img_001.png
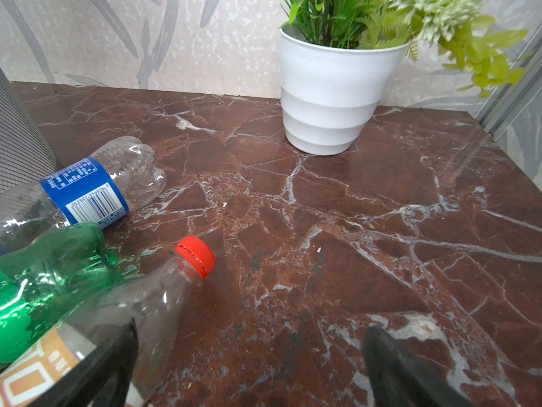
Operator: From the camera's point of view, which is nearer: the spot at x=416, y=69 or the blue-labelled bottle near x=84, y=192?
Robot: blue-labelled bottle near x=84, y=192
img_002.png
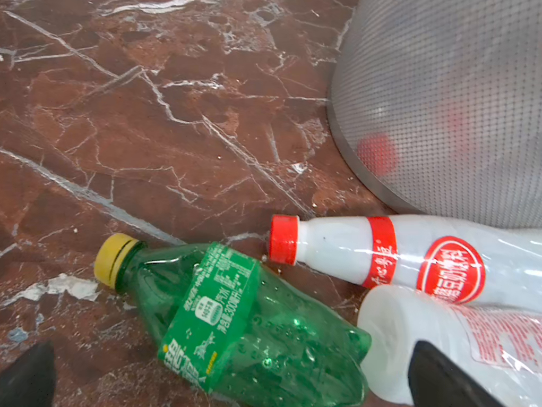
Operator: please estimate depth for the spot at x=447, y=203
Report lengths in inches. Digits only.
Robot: 10.4
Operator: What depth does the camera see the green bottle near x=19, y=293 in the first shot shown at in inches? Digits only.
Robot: 4.6
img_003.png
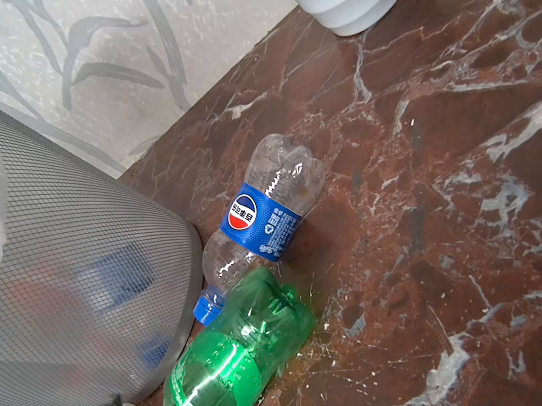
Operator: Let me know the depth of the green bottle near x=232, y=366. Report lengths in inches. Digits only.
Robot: 8.8
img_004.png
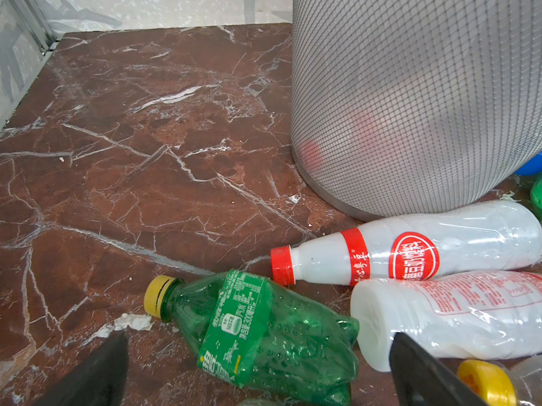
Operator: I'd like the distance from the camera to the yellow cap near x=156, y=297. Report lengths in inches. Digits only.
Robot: 8.1
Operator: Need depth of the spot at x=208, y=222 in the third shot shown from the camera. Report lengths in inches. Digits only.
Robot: 16.1
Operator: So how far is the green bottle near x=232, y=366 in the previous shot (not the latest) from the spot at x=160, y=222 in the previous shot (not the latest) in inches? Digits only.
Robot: 7.2
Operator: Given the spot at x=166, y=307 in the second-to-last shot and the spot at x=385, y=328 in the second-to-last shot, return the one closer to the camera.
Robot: spot at x=385, y=328 in the second-to-last shot
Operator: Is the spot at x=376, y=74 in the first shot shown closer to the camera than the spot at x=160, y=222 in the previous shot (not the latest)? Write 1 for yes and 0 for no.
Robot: 1
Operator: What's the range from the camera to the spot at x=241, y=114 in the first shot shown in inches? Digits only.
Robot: 14.0
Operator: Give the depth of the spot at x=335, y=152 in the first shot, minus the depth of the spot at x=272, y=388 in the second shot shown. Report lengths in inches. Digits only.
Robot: 4.3
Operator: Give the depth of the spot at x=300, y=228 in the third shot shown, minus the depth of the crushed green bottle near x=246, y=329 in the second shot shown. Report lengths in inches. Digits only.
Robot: 4.1
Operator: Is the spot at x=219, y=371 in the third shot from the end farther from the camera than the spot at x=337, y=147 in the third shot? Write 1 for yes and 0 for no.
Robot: 0
